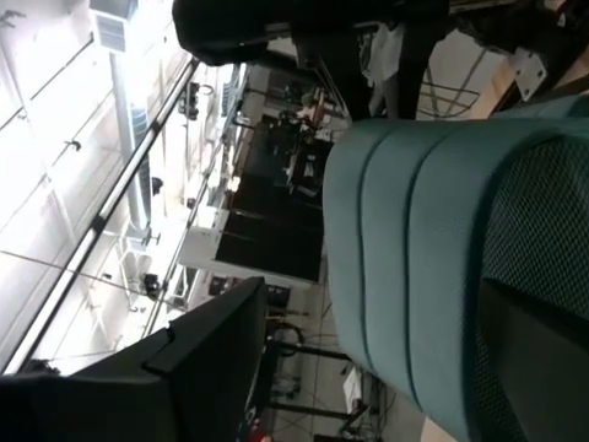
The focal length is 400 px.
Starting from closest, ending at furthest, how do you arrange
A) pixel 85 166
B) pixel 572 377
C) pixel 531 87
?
1. pixel 572 377
2. pixel 531 87
3. pixel 85 166

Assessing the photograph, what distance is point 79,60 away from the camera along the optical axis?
146.13 inches

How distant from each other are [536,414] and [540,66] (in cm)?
60.2

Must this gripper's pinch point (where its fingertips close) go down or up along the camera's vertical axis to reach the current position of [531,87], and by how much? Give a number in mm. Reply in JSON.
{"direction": "up", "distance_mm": 214}

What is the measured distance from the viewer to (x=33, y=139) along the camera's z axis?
343.8cm

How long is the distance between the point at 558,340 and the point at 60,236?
15.115ft

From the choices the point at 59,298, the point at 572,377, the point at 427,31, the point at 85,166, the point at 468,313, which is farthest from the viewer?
the point at 85,166

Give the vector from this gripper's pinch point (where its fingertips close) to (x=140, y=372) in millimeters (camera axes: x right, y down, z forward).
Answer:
(-44, 2, -47)

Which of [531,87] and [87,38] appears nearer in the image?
[531,87]

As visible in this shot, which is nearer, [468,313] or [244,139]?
[468,313]

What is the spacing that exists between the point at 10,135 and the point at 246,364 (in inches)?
151.51

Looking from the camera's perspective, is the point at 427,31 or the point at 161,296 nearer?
the point at 427,31

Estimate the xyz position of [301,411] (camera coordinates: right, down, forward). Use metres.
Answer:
(0.061, 1.558, 3.231)

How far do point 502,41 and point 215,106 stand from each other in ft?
16.12

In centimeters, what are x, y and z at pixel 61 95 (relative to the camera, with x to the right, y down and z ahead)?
(-196.9, -107.3, 360.1)

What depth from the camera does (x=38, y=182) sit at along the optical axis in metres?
3.63

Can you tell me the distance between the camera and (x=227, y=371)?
0.257ft

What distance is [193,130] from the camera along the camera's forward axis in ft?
16.75

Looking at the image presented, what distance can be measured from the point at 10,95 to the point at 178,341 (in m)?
3.74

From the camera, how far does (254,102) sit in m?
5.11

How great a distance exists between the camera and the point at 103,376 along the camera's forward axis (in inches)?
2.34

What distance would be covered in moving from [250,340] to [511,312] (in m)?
0.06

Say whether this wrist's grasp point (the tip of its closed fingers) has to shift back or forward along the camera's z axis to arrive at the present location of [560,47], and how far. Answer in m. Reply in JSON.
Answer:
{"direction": "forward", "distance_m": 0.381}

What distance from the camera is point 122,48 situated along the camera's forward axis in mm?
3686

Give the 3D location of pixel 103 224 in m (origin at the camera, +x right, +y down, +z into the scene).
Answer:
(-1.428, 0.024, 3.154)

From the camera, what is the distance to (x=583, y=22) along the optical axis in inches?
18.47

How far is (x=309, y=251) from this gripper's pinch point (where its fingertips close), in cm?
545.2
